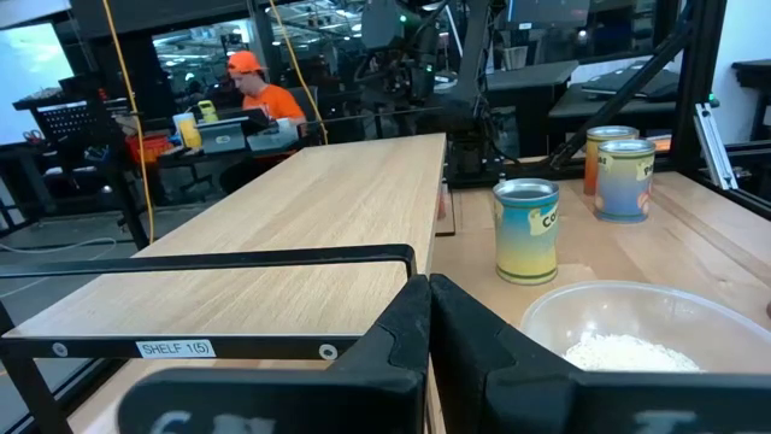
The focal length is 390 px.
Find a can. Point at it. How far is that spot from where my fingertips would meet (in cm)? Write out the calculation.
Where the fingertips would meet: pixel (425, 288), depth ≈ 11.0 cm
Can: pixel (525, 197), depth ≈ 40.0 cm
Forward = object depth − fingertip depth = 40.0 − 11.0 = 29.0 cm
Right of the fingertips ≈ 13.1 cm
Down from the fingertips ≈ -4.3 cm
Total distance = √(forward² + right² + down²) = √(29.0² + 13.1² + (-4.3)²) = 32.1 cm
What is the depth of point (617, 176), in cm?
50.7
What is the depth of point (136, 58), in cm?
326.0
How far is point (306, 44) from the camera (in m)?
3.332
